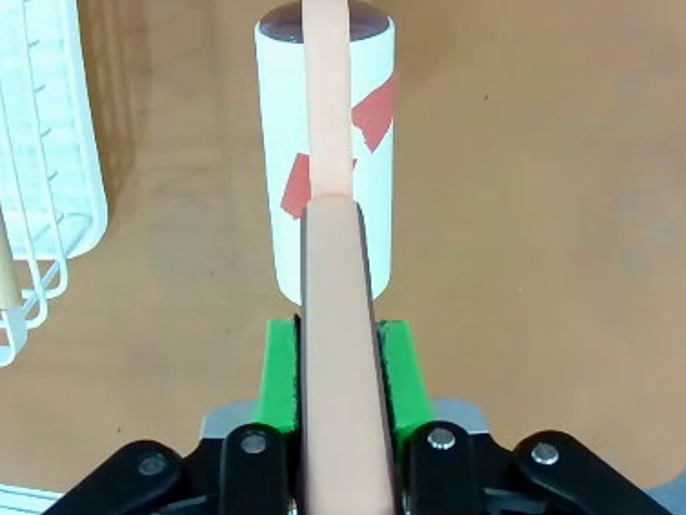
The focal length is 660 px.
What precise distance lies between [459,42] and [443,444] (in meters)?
0.28

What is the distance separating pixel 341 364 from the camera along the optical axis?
0.13 meters

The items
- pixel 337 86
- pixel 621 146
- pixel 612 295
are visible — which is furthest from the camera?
pixel 612 295

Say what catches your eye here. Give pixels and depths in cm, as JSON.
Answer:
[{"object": "table", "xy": [557, 117], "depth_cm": 35.6}, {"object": "lint roller", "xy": [330, 151], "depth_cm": 16.8}]

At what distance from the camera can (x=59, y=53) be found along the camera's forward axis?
350 mm

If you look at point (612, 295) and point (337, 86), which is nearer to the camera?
point (337, 86)

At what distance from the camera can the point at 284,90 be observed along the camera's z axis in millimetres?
182

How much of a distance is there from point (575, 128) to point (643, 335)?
0.524 ft

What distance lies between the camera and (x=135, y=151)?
379 millimetres

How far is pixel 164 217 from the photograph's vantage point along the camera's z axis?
396 mm

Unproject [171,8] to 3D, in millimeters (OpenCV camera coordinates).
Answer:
(-96, -137, 341)

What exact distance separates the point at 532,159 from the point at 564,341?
0.13 metres

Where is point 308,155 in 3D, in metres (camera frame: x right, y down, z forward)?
(-0.009, -0.027, 0.173)

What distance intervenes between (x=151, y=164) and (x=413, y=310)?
185 millimetres

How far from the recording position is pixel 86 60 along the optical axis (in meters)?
0.36

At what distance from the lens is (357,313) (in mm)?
141

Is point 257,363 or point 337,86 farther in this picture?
point 257,363

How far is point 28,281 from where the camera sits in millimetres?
424
